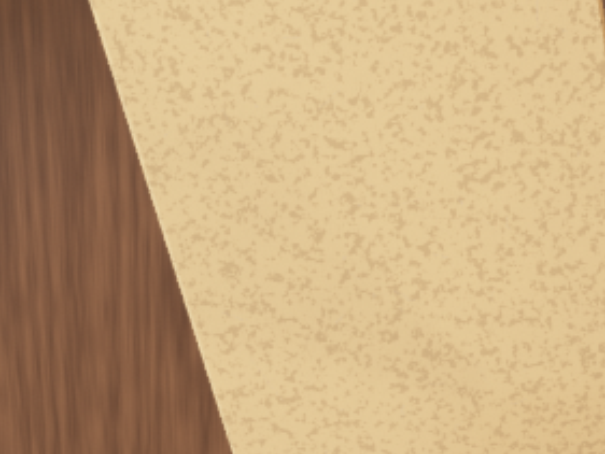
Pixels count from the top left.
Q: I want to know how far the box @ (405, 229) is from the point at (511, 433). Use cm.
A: 4.5 cm
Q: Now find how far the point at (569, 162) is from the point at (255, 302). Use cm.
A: 5.9 cm
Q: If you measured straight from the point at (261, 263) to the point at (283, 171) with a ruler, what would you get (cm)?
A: 1.8 cm
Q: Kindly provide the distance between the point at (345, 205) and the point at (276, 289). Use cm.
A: 2.0 cm
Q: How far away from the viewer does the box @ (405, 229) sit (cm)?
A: 16.8 cm
